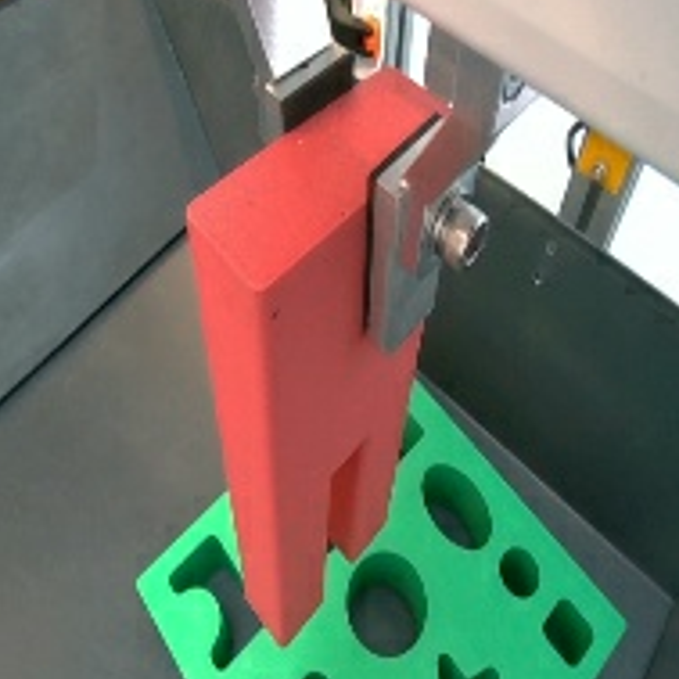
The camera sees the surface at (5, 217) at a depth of 485 mm.
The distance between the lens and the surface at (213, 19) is 521 mm.
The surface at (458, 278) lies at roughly 449 mm from the camera.
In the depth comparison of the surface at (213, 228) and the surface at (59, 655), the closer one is the surface at (213, 228).
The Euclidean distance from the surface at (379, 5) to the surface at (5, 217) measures 348 mm.
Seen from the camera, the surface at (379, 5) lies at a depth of 473 mm.
